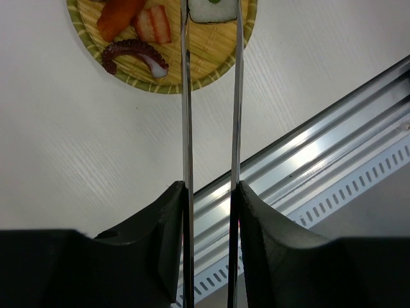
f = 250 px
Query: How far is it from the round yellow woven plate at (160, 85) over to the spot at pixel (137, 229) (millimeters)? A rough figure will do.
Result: About 198 millimeters.
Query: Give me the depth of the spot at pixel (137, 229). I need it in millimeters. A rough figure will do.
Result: About 80 millimeters.
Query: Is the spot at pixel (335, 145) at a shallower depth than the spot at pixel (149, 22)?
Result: No.
